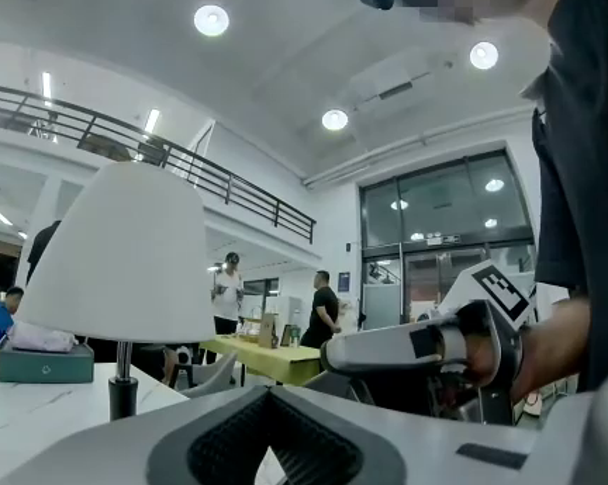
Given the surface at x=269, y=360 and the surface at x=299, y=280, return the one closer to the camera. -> surface at x=269, y=360
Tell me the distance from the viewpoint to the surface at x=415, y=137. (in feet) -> 14
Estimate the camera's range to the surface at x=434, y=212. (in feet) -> 14
